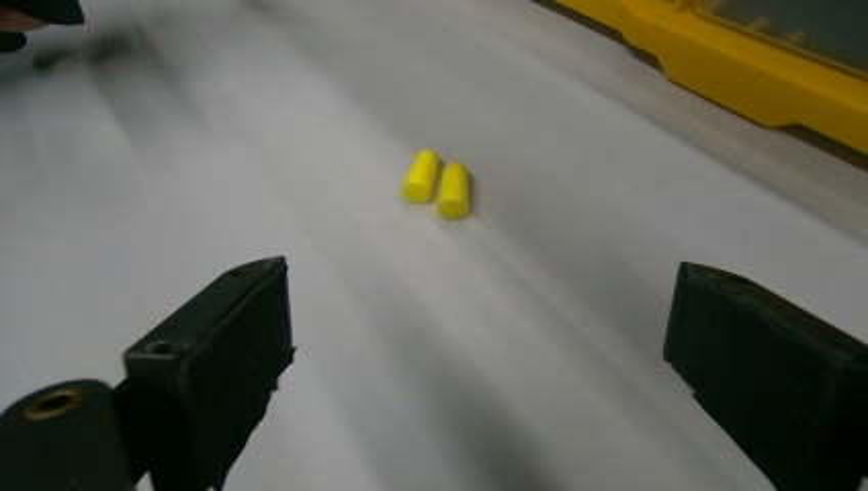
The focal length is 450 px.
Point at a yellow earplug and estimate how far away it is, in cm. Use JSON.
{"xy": [420, 179], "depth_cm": 18.5}
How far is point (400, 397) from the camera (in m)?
0.147
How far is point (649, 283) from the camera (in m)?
0.155
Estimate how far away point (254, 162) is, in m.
0.220
